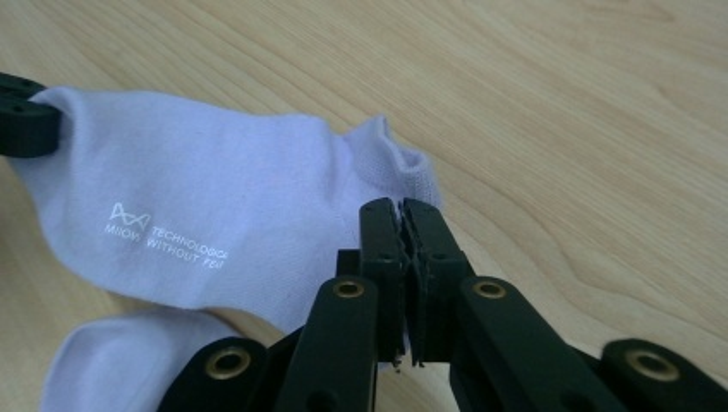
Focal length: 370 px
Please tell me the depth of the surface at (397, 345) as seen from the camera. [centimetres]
8 centimetres

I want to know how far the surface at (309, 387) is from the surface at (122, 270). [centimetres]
11 centimetres

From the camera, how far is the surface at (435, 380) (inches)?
5 inches

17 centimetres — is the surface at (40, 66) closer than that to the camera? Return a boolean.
false

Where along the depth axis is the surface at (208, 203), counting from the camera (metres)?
0.15 metres

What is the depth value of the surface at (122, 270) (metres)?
0.13 metres

